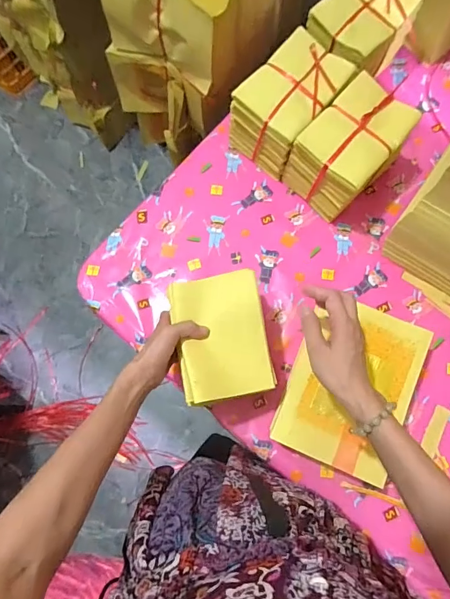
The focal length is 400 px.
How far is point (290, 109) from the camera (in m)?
0.620
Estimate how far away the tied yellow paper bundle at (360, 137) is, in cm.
66.2
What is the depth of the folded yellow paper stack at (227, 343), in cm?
52.9
